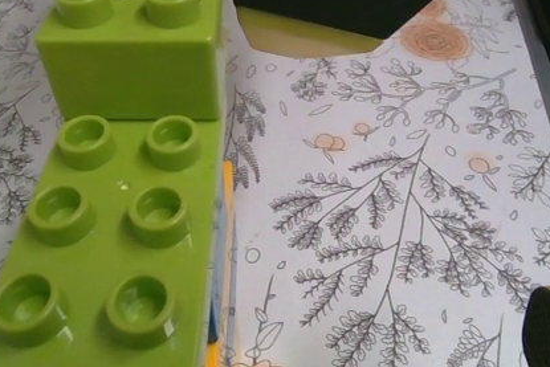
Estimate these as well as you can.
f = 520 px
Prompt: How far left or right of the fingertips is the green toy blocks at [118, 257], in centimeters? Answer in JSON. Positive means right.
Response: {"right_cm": -2.3}

